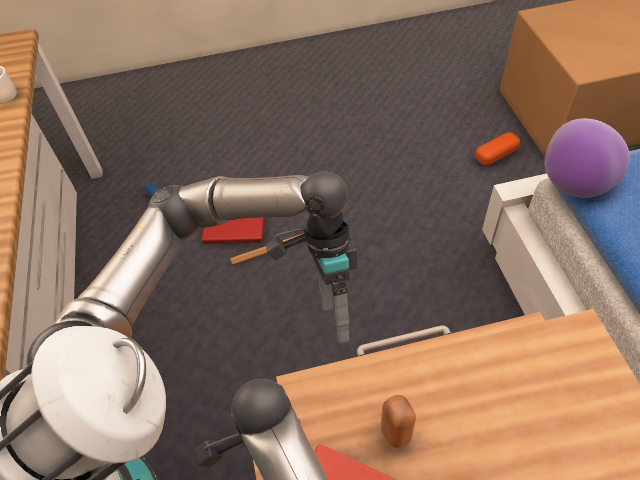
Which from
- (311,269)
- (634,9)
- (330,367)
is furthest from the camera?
(634,9)

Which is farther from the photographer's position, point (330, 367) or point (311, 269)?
point (311, 269)

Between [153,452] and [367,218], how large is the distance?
1249 millimetres

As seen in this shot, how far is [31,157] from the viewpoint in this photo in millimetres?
2164

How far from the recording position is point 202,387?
2.101 meters

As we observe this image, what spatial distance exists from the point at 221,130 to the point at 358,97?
2.378 ft

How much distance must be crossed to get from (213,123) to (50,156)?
846 mm

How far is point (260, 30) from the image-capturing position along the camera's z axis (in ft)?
10.750

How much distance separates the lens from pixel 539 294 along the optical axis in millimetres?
1983

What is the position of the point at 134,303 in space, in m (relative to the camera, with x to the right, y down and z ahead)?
(-0.268, 0.092, 0.843)

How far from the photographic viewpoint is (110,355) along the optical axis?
0.520 m

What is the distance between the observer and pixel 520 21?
2628 mm

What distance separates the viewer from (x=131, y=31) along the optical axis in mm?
3104

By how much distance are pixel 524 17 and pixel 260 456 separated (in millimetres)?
2517

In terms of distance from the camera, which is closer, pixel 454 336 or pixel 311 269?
pixel 454 336

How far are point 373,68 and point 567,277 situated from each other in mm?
1713

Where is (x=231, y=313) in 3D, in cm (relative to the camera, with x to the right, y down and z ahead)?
(-34.6, 28.7, 228.1)

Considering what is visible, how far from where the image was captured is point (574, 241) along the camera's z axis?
183.9 centimetres

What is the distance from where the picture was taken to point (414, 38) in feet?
10.850

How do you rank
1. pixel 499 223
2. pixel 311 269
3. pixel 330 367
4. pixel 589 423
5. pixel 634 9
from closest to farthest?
pixel 589 423 < pixel 330 367 < pixel 499 223 < pixel 311 269 < pixel 634 9

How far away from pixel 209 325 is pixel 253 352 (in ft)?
0.706

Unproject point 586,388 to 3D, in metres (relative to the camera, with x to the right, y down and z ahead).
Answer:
(0.514, 0.286, 1.126)

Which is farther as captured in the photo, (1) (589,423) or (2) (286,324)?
(2) (286,324)
